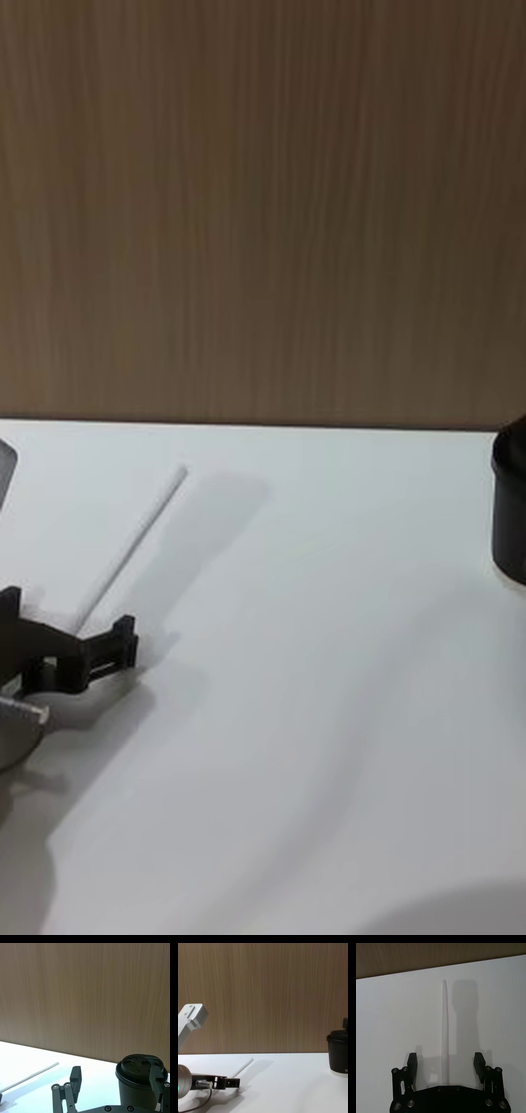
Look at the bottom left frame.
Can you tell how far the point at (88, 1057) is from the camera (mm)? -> I'd estimate 522 mm.
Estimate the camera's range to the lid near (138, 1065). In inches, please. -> Around 11 in.
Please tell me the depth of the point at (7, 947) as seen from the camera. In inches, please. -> Close to 20 in.
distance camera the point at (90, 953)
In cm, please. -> About 41 cm from the camera.
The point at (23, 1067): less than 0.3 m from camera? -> No
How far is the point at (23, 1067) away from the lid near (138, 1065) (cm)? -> The distance is about 35 cm.
